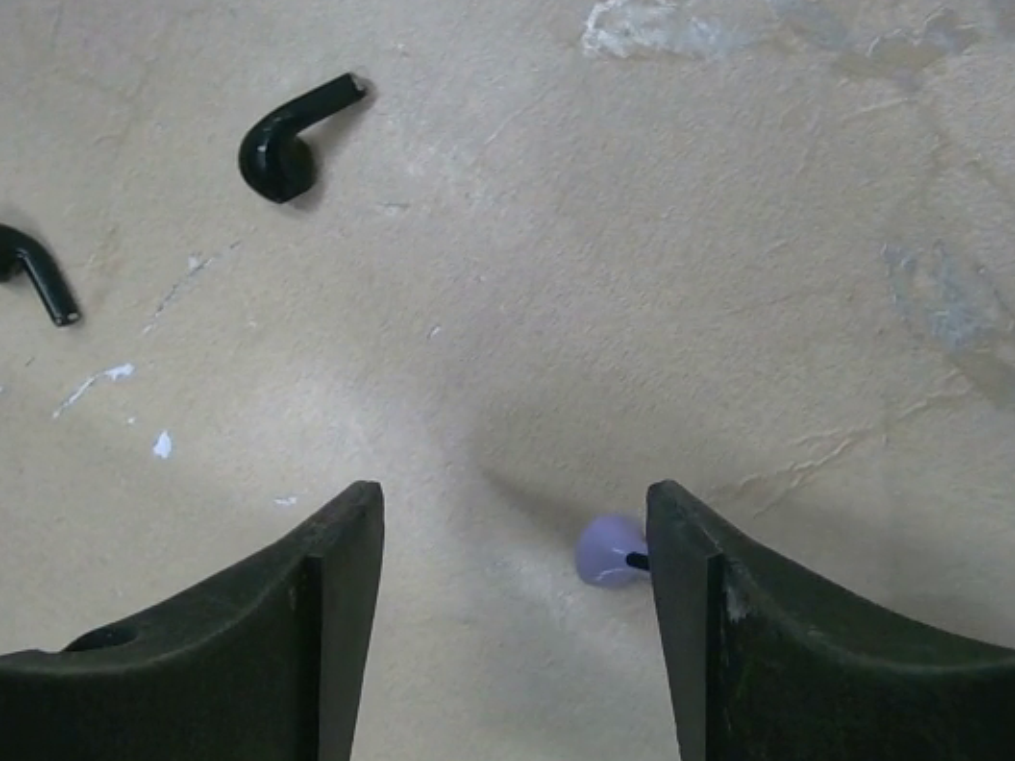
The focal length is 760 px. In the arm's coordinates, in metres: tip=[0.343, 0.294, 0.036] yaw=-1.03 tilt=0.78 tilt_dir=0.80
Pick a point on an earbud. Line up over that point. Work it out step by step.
Earbud: pixel (0, 250)
Where the gripper would land: (538, 472)
Offset right in the image ≈ -0.134 m
Offset up in the image ≈ 0.051 m
Image right, in the arm's axes = (cos(yaw), sin(yaw)) = (cos(-1.03), sin(-1.03)) = (0.515, -0.857)
Image up, in the arm's axes = (-sin(yaw), cos(yaw)) = (0.857, 0.515)
Move = offset right × image right + offset up × image up = -0.134 × (0.515, -0.857) + 0.051 × (0.857, 0.515) = (-0.025, 0.141) m
Target = tip + move = (0.343, 0.294) + (-0.025, 0.141) = (0.318, 0.435) m
Length of the move = √((-0.025)² + 0.141²) = 0.143 m
Lined up already (within 0.02 m)? 0.143 ≥ 0.02, so no
